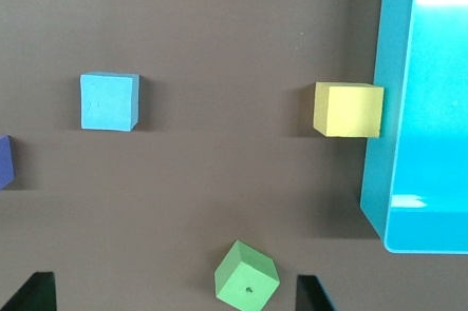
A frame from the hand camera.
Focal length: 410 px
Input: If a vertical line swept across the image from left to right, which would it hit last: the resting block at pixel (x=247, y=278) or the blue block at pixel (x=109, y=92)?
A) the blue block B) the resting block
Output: B)
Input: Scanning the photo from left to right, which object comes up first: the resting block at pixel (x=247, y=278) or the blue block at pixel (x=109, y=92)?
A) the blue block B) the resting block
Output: A)
